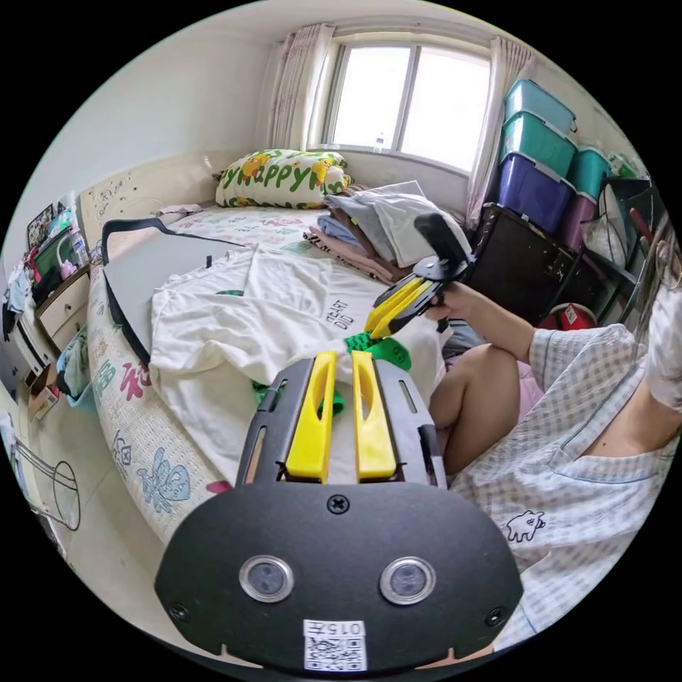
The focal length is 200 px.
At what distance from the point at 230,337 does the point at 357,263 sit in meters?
0.393

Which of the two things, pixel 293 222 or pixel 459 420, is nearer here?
pixel 459 420

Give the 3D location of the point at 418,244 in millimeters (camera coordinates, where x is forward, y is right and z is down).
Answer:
(458, 193, -275)

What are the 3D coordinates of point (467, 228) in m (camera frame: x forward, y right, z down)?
(1.024, 0.809, -0.797)

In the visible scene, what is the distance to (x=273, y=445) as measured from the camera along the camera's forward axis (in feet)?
0.219

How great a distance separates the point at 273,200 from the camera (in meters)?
1.085

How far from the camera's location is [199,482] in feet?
0.486

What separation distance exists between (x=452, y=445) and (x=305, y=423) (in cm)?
51.2

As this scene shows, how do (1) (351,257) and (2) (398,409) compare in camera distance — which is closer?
(2) (398,409)

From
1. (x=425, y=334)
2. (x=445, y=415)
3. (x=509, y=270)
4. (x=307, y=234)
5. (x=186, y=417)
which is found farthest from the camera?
(x=509, y=270)

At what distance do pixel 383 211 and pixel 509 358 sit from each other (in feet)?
1.542

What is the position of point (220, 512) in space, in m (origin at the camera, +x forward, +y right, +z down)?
(0.039, -0.035, 0.046)

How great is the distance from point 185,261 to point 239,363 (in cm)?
52.6

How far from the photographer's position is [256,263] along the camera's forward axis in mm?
439

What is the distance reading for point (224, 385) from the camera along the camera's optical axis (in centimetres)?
22.4

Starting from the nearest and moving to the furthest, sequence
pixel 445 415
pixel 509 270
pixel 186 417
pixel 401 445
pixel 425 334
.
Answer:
pixel 401 445 < pixel 186 417 < pixel 425 334 < pixel 445 415 < pixel 509 270

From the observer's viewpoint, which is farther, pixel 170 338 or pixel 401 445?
pixel 170 338

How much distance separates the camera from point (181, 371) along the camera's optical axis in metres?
0.216

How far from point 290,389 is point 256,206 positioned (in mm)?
1600

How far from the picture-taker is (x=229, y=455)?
17.2 cm

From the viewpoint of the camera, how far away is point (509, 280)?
0.790 meters

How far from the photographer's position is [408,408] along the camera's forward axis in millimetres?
82

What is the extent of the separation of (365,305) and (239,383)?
26.6 cm
